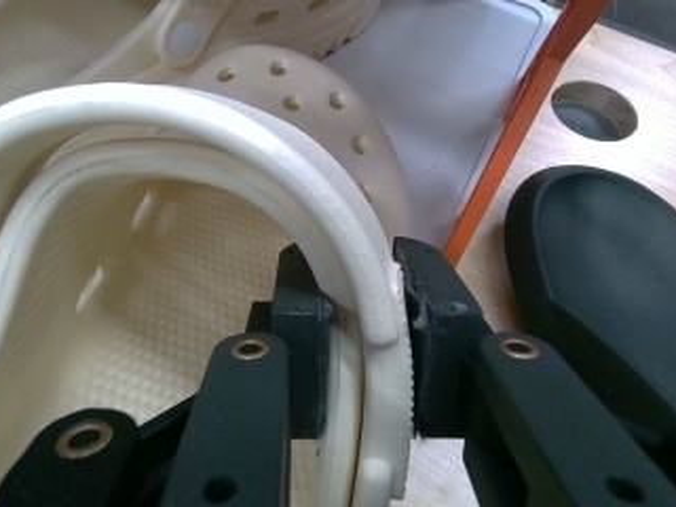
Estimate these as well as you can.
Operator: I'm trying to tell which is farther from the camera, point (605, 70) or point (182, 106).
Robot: Point (605, 70)
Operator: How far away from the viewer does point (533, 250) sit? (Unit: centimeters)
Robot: 19.3 centimetres
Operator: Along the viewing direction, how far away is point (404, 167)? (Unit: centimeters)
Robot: 22.9 centimetres
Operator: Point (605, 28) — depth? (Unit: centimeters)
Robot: 31.6 centimetres
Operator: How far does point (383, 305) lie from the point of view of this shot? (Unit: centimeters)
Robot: 7.5 centimetres
